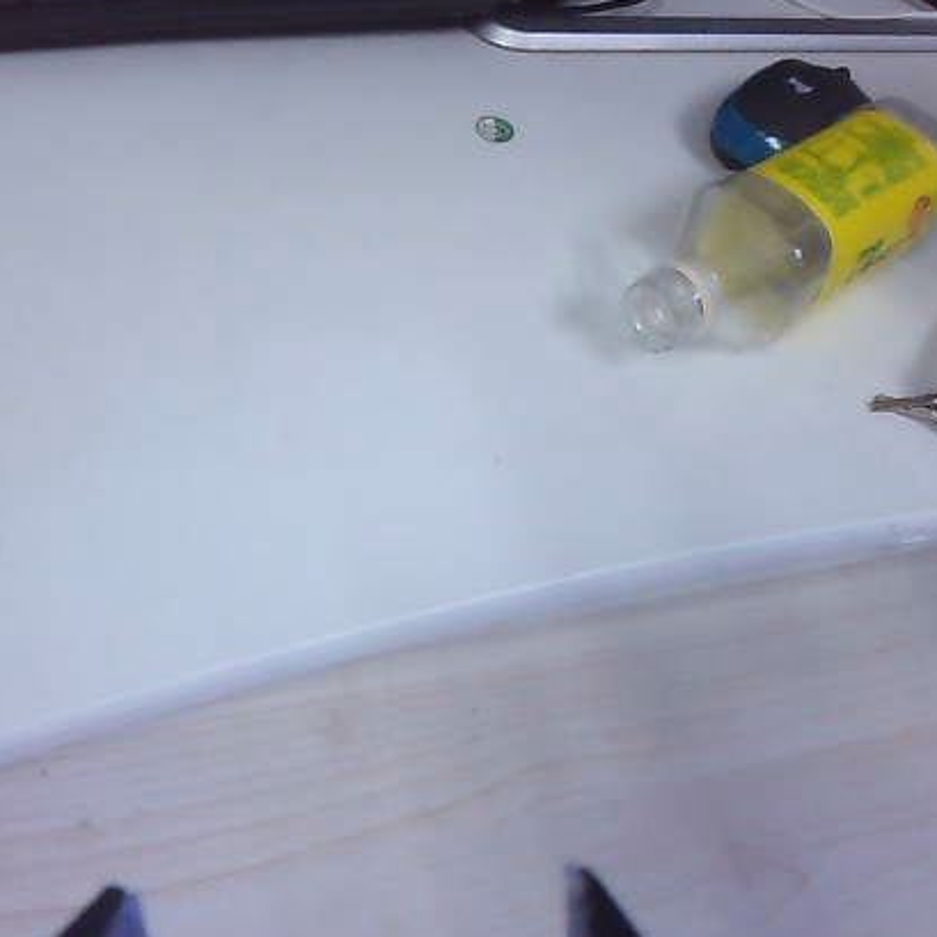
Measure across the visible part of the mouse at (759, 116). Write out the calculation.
Real span ≈ 7.5 cm
Endpoints: (710, 143), (847, 69)
Span in pixels = √((847 - 710)² + (143 - 69)²) = 156 px
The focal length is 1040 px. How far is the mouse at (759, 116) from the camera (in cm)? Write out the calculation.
Depth = focal length · real span / span in pixels = 1040 · 7.5 / 156 = 50.0 cm
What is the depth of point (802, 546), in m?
0.376
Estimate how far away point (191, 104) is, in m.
0.462
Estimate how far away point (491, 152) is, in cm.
47.7
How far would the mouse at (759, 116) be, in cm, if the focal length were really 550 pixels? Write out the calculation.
Depth = focal length · real span / span in pixels = 550 · 7.5 / 156 = 26.4 cm
